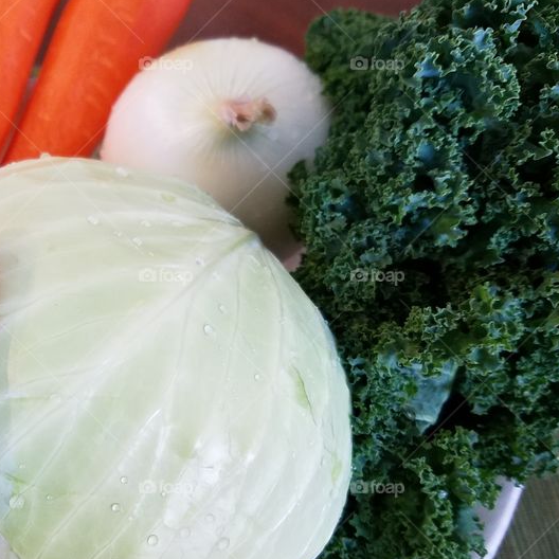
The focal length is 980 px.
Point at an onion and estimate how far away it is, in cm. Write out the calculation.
Location: (224, 126)
Opposite edges: (125, 90), (307, 158)
Span in pixels = √((307 - 125)² + (158 - 90)²) = 194 px
Actual span ≈ 7.0 cm
Depth = focal length · actual span / span in pixels = 980 · 7.0 / 194 = 35.4 cm
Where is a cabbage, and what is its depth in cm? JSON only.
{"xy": [139, 416], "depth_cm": 24.3}
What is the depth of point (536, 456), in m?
0.32
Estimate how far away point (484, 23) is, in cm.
28.4
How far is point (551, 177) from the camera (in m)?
0.27
